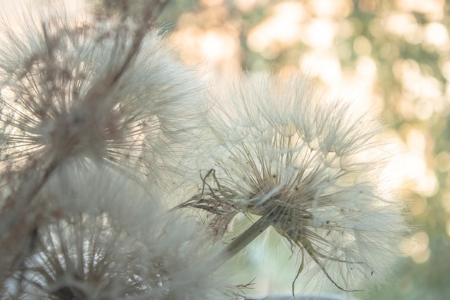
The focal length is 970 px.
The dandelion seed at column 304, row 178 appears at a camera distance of 302mm.
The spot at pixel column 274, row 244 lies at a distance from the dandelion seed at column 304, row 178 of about 39mm.
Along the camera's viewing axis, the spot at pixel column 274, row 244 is 332mm out.
